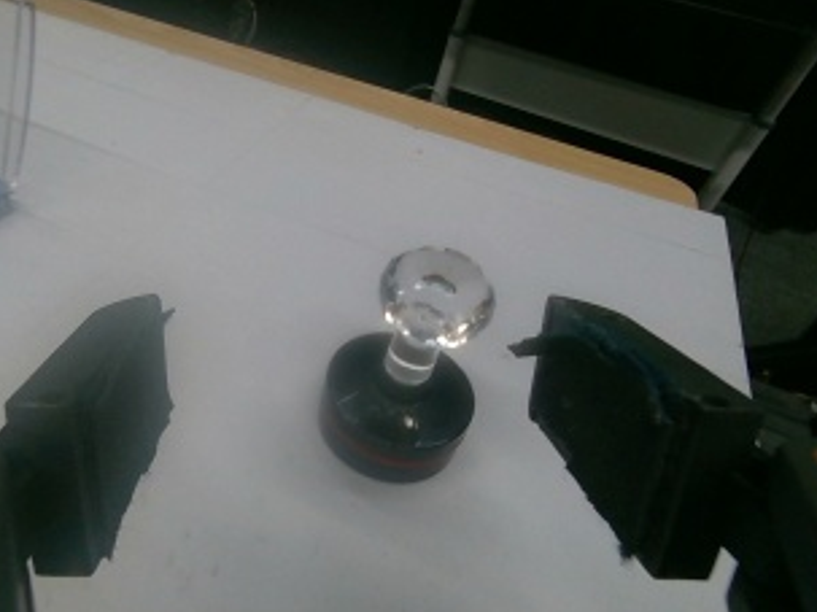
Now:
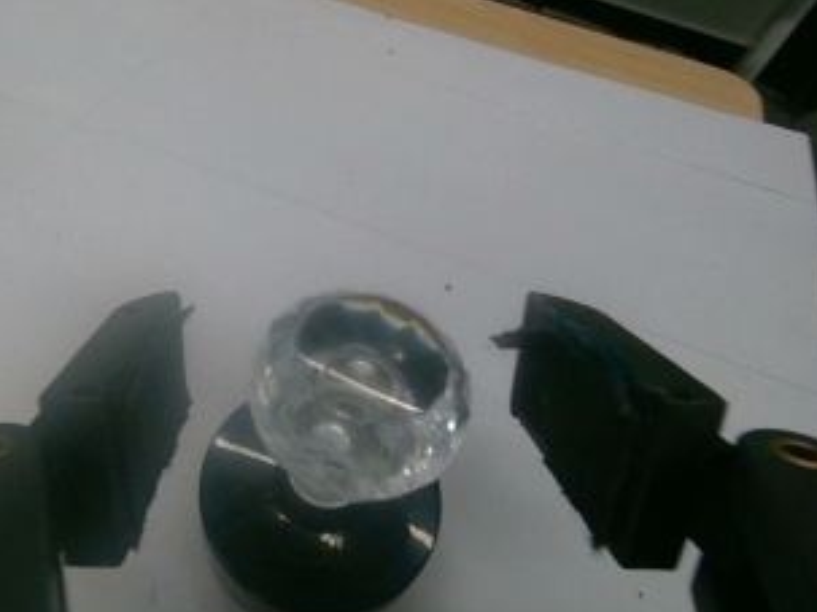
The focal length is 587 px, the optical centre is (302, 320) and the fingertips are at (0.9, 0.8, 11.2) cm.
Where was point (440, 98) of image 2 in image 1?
[457, 183]
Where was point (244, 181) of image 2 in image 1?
[320, 229]
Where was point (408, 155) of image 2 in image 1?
[436, 219]
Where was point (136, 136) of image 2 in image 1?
[243, 196]
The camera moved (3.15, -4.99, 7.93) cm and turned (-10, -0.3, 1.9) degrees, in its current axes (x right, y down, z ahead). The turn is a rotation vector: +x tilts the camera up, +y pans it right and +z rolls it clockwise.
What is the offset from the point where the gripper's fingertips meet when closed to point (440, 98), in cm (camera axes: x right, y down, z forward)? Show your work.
Same point in image 1: (457, 183)
Lens distortion: small
With the camera's turn undone = (457, 183) rotated by (10, 0.3, -1.9) degrees = (463, 63)
Disparity in y = 63 - 98 = -35 px
Pixels from centre = 63 - 320 = -257 px
Depth = (focal length * move down - pixels from centre * move ahead) / disparity = (587 * (-4.99) - (-257) * 7.93) / (-35) = (-2929.13 - (-2038.01)) / (-35) = -891.12 / (-35) = 25.5 cm
Right of the camera = (x - centre x) * depth / focal length = (440 - 302) * 25.5 / 587 = 6.0 cm
Down from the camera = (y - centre y) * depth / focal length = (98 - 320) * 25.5 / 587 = -9.6 cm
From the fingertips = (right, down, depth) - fingertips = (6.0, -9.6, 25.5) - (0.9, 0.8, 11.2) = (5.1, -10.4, 14.3) cm
Between the fingers? no
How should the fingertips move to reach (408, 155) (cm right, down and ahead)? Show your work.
Same point in image 1: (436, 219)
Lens distortion: small
With the camera's turn undone = (436, 219) rotated by (10, 0.3, -1.9) degrees = (440, 104)
Disparity in y = 104 - 155 = -51 px
Pixels from centre = 104 - 320 = -216 px
Depth = (focal length * move down - pixels from centre * move ahead) / disparity = (587 * (-4.99) - (-216) * 7.93) / (-51) = (-2929.13 - (-1712.88)) / (-51) = -1216.25 / (-51) = 23.8 cm
Right of the camera = (x - centre x) * depth / focal length = (408 - 302) * 23.8 / 587 = 4.3 cm
Down from the camera = (y - centre y) * depth / focal length = (155 - 320) * 23.8 / 587 = -6.7 cm
From the fingertips = (right, down, depth) - fingertips = (4.3, -6.7, 23.8) - (0.9, 0.8, 11.2) = (3.4, -7.5, 12.6) cm
Between the fingers? no
